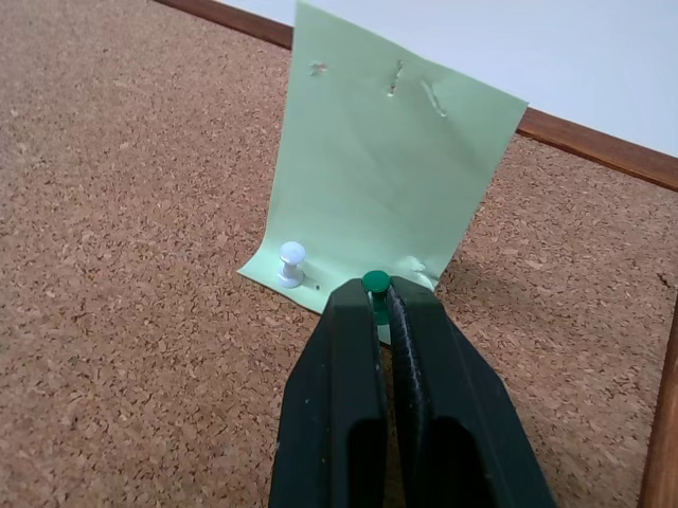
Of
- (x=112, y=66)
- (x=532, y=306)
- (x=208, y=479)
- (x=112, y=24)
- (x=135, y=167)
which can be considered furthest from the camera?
(x=112, y=24)

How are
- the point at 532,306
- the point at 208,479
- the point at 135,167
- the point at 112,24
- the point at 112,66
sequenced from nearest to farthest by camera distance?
the point at 208,479 < the point at 532,306 < the point at 135,167 < the point at 112,66 < the point at 112,24

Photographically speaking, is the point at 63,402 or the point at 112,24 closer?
the point at 63,402

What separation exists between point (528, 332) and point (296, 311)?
0.061m

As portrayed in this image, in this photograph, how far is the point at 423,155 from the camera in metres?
0.090

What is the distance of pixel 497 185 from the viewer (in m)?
0.144

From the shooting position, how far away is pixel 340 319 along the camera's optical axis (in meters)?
0.079

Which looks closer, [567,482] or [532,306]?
[567,482]

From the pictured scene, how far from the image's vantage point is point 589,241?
0.421 feet

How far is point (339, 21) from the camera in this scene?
3.21 inches

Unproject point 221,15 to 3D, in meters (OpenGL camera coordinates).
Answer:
(-0.061, 0.131, -0.224)

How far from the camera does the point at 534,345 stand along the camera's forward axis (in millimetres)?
105

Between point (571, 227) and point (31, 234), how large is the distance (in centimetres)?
16.7

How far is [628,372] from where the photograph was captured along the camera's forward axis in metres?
0.101

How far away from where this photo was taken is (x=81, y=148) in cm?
14.8

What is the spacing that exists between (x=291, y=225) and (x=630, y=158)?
132 millimetres

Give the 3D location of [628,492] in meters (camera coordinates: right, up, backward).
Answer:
(0.061, -0.049, -0.085)

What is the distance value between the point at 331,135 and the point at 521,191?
0.264 feet

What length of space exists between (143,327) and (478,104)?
0.093 metres

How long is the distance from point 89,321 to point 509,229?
0.123 metres

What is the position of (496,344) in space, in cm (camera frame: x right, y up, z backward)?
(4.2, -2.3, -10.5)

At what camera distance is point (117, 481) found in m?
0.083

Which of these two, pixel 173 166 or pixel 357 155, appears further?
pixel 173 166
